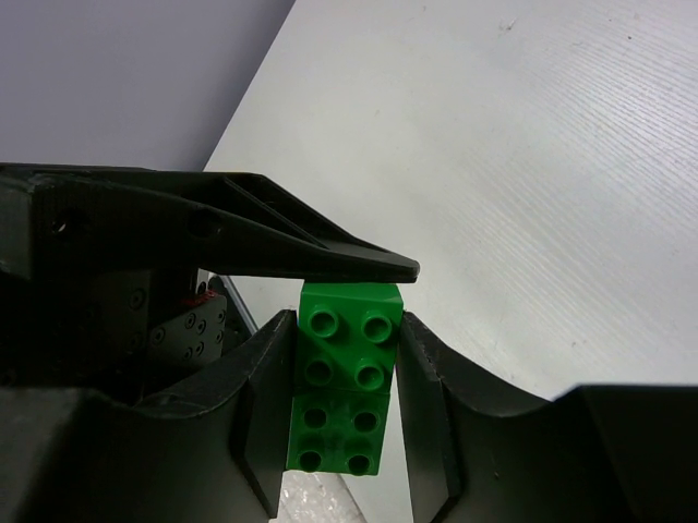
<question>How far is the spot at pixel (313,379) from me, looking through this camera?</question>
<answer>Around 13.1 cm</answer>
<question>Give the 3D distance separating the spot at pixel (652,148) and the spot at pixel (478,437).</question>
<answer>Around 32.2 cm</answer>
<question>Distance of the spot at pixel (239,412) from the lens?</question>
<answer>Around 7.1 cm</answer>
